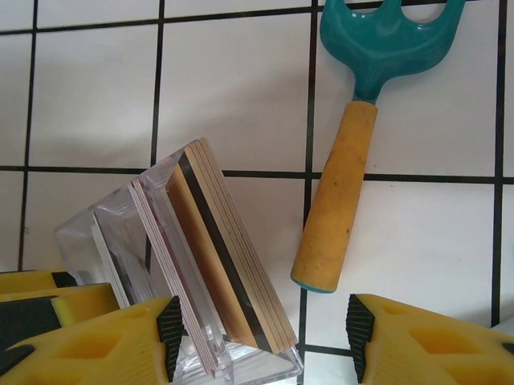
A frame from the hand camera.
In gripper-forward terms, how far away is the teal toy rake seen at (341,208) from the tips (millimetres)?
Estimated 73 millimetres.
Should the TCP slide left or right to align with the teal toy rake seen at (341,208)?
That's right.
